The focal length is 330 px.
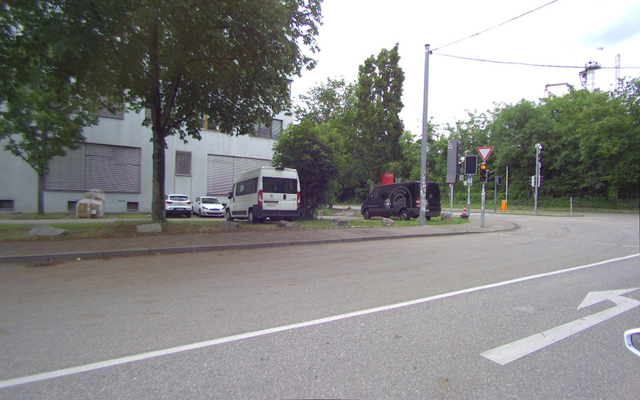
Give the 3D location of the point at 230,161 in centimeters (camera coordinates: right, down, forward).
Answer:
(-828, -349, 2939)

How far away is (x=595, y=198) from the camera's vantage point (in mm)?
34323

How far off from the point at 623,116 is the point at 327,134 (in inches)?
1283

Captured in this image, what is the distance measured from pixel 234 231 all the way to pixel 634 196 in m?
37.7

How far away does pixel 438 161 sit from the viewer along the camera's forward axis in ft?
174

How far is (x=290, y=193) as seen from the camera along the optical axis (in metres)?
14.8

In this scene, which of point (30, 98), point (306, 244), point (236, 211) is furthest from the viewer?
point (30, 98)

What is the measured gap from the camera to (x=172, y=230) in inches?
439

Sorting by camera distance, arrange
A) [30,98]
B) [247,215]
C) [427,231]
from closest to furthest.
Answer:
1. [427,231]
2. [247,215]
3. [30,98]

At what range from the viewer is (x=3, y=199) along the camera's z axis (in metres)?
21.8

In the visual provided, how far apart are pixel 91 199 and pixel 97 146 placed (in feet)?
20.0

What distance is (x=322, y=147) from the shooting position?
17.5 m

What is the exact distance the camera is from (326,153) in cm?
1882

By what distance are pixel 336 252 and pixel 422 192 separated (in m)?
9.80

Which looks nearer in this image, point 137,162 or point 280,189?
point 280,189

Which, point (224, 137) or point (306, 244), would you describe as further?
point (224, 137)

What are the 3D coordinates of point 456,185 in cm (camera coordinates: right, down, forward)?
(2091, -251, 5122)

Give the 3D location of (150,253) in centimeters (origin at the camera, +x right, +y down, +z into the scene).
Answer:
(-425, 122, 810)

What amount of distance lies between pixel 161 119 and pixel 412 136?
5489cm

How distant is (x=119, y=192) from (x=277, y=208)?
17.1 meters

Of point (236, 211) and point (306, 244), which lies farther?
point (236, 211)

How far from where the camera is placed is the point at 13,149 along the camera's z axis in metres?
19.0

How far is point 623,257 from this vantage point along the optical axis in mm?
8567
